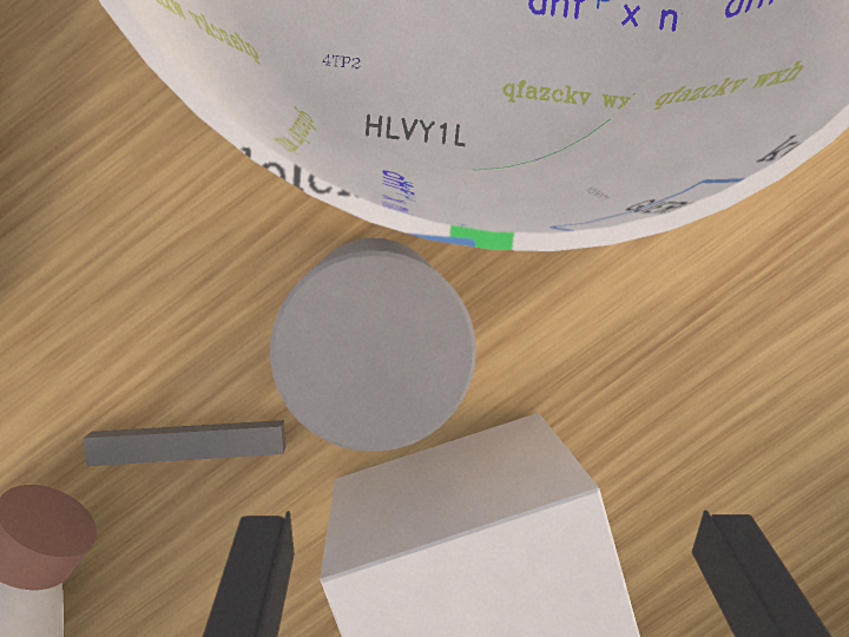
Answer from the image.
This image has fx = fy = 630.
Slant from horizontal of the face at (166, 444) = 0°
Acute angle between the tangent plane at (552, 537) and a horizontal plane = 0°
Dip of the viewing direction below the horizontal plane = 79°
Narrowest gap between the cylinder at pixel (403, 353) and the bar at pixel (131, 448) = 0.027 m
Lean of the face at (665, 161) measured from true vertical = 11°
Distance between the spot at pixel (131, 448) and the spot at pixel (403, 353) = 0.120 m
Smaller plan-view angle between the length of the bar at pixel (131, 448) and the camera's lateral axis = 2°
